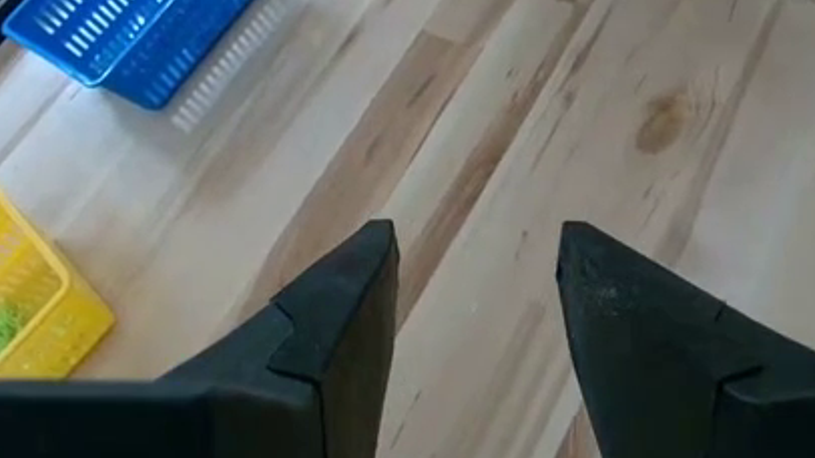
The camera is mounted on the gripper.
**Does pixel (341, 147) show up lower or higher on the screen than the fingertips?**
higher

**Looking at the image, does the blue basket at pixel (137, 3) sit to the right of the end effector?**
nope

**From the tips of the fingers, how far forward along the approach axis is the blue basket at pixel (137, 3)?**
0.387 m

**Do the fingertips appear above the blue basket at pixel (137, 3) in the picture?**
nope

